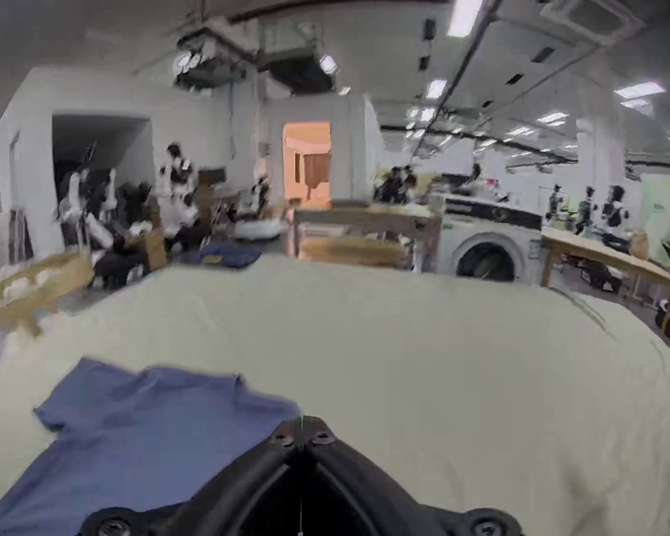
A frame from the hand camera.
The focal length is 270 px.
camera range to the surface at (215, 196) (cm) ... 426.3
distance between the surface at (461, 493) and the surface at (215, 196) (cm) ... 484.3
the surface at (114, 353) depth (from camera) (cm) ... 37.3
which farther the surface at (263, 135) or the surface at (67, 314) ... surface at (263, 135)
